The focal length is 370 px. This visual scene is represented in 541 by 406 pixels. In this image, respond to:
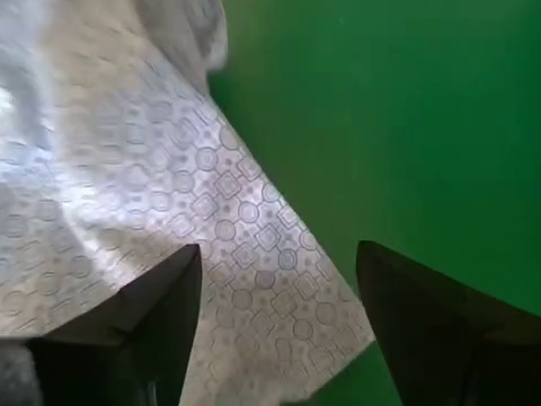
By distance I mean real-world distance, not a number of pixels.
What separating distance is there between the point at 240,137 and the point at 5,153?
0.099 m

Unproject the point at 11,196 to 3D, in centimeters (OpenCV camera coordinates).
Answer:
(-10.7, -0.3, 14.3)

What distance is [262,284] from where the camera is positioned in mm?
141

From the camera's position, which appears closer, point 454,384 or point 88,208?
point 454,384

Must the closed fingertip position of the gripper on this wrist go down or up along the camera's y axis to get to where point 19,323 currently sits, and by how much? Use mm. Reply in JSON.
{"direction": "down", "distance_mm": 27}

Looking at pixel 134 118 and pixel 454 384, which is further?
pixel 134 118

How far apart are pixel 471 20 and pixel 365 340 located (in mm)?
161

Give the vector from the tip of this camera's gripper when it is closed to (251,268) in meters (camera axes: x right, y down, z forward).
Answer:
(-0.010, 0.007, 0.033)

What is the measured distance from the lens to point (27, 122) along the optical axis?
0.145 metres

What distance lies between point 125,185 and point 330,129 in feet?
0.297

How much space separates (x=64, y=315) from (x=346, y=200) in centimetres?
12.1

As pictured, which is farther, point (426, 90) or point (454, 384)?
point (426, 90)

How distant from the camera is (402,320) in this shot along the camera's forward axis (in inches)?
3.13

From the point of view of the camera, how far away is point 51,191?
14.5 centimetres

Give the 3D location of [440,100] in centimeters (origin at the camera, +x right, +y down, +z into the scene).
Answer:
(7.7, -4.7, 17.3)

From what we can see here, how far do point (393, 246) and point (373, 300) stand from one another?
0.066 m

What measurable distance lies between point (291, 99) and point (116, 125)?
76 mm

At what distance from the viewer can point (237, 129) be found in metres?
0.157

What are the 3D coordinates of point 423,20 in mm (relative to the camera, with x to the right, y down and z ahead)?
(74, -89, 183)

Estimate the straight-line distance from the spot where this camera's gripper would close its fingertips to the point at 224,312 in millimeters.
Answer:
41

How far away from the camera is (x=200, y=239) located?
143 millimetres

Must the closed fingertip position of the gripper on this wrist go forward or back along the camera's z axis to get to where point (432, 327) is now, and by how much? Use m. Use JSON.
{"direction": "back", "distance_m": 0.039}

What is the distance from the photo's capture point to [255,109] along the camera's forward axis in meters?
0.161

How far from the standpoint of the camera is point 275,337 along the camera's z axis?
137 millimetres

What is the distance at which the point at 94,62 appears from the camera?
151mm
